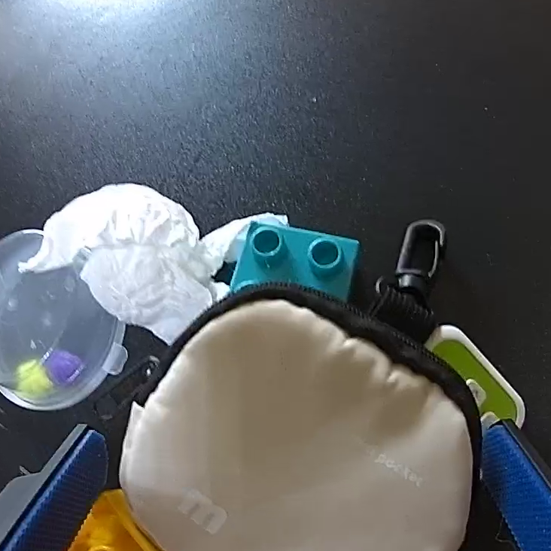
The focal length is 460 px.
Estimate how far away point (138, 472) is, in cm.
9.6
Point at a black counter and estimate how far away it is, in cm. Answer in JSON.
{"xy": [441, 76], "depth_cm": 16.2}
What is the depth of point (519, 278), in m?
0.133
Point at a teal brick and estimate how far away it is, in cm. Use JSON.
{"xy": [299, 260], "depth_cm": 12.1}
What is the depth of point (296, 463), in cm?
9.4
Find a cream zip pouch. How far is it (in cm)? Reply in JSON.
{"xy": [299, 475], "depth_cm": 9.3}
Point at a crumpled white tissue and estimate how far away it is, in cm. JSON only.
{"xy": [135, 256], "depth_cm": 11.7}
